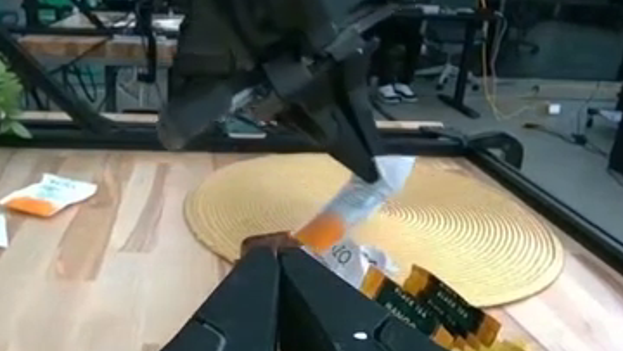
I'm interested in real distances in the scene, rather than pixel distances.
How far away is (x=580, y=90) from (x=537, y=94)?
0.944ft

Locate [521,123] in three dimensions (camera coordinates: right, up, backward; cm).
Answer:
(149.6, 37.3, -430.3)

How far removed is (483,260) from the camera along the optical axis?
0.509 metres

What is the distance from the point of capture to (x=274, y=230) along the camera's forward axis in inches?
20.47

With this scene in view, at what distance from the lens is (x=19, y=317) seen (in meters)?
0.353

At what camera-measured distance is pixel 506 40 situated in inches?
173.48

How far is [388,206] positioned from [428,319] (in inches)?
12.17

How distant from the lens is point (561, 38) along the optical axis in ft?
14.402

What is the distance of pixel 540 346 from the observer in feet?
1.307

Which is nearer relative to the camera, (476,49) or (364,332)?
(364,332)

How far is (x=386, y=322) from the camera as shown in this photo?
0.245ft

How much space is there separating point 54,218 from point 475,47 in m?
4.213

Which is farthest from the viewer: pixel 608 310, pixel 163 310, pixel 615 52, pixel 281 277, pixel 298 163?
pixel 615 52

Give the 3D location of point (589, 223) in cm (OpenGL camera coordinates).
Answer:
(25.8, -4.6, -56.5)

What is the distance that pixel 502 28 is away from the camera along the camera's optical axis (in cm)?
437.3

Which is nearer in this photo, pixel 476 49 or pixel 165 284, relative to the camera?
pixel 165 284

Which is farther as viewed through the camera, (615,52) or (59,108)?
(615,52)

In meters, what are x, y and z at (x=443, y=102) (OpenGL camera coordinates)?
(0.964, 0.540, -4.362)

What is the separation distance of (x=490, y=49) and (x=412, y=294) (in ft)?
14.426

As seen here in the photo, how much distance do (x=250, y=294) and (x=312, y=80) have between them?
0.783ft

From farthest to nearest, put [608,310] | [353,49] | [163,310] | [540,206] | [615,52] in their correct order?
[615,52]
[540,206]
[608,310]
[163,310]
[353,49]

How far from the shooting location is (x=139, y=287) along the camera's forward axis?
405mm

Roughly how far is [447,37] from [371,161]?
4.205 meters
